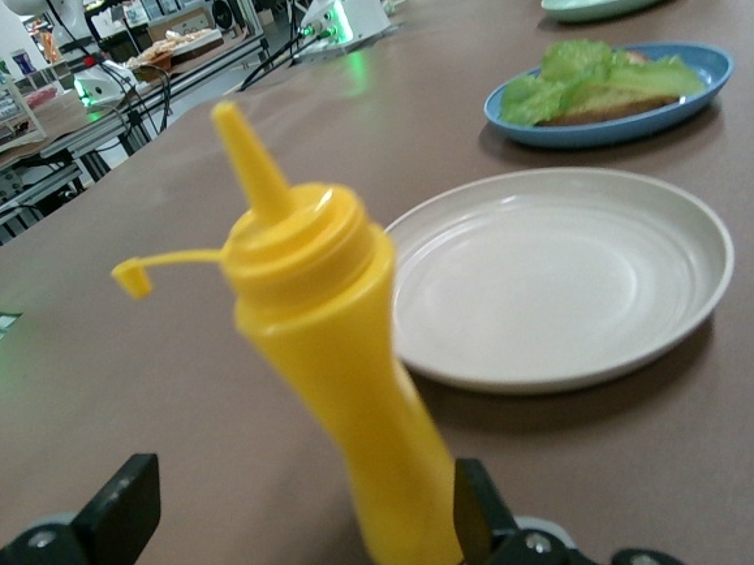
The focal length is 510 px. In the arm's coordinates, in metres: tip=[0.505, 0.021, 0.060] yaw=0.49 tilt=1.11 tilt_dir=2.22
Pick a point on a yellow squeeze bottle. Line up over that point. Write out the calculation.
Yellow squeeze bottle: pixel (305, 259)
Where the gripper would land: (368, 562)
Offset right in the picture ≈ 0.029 m, after correcting for the viewing angle (in raw pixels, the point is left of the landing spot)
Offset up in the picture ≈ -0.010 m, after correcting for the viewing angle (in raw pixels, the point is above the landing spot)
Picture right, in the arm's axes = (cos(yaw), sin(yaw)) = (cos(0.49), sin(0.49)) = (0.882, 0.471)
Picture up, in the arm's axes = (-sin(yaw), cos(yaw)) = (-0.471, 0.882)
Move = offset right × picture right + offset up × picture up = 0.029 × (0.882, 0.471) + (-0.010) × (-0.471, 0.882) = (0.030, 0.005) m
New position = tip + move = (0.505, 0.021) + (0.030, 0.005) = (0.535, 0.026) m
Length of the move = √(0.030² + 0.005²) = 0.030 m
Lined up already (within 0.02 m)? 0.030 ≥ 0.02, so no
